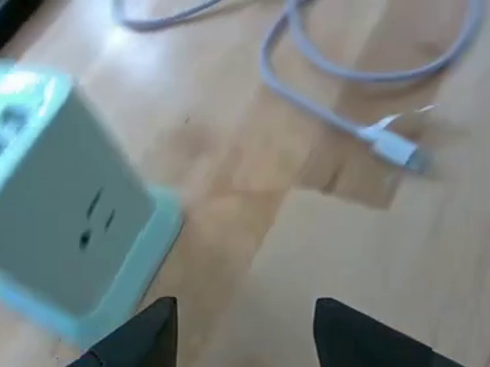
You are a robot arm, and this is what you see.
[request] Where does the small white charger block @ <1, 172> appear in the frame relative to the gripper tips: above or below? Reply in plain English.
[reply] In the frame, the small white charger block @ <1, 172> is above the gripper tips.
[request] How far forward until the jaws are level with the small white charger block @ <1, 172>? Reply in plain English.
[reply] Along the gripper's pointing direction, the small white charger block @ <1, 172> lies ahead of the fingertips by 1.2 inches.
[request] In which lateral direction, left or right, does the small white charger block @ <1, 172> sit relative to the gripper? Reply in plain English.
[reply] The side of the gripper that the small white charger block @ <1, 172> is on is the left.
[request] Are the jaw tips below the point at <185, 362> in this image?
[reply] No.
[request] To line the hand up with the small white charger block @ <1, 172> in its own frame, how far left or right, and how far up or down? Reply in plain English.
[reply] The sideways and vertical offset from the gripper's axis to the small white charger block @ <1, 172> is 2.8 inches left and 1.2 inches up.
